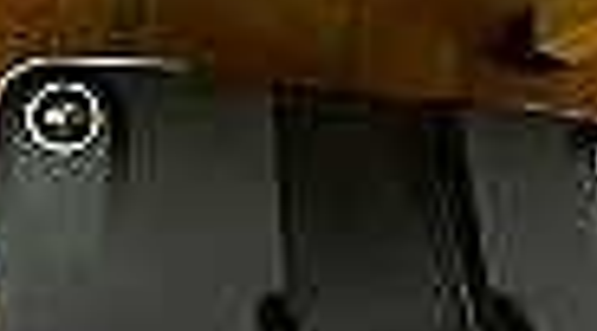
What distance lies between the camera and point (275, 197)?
0.49 metres

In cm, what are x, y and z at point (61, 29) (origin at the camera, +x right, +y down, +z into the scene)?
(-30.2, -17.4, 71.7)

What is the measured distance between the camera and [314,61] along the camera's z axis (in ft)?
2.83

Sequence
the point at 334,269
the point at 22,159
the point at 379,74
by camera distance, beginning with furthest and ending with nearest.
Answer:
the point at 379,74
the point at 334,269
the point at 22,159

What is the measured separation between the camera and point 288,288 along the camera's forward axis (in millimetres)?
498

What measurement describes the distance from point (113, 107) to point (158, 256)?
4.84 inches

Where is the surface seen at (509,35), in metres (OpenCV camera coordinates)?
(0.350, -0.219, 1.012)

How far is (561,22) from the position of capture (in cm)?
91.1

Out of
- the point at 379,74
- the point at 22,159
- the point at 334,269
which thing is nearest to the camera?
the point at 22,159

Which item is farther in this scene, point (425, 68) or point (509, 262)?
point (425, 68)

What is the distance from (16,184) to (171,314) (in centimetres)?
14.9

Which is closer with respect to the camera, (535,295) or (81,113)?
(81,113)

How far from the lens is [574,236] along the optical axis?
1.956 feet

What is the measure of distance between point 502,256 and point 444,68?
46.4 centimetres

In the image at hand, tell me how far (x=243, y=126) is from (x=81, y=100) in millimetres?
134

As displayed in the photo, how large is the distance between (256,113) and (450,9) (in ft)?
1.95

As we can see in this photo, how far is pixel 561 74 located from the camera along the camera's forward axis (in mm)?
1046

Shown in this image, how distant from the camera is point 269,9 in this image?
84.5 centimetres

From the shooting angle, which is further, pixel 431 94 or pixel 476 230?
pixel 431 94

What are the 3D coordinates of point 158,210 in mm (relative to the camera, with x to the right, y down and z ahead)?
(-108, 35, 449)

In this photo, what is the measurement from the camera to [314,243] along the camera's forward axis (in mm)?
521

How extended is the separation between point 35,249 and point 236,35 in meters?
0.48

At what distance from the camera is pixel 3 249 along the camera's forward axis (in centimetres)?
40.5
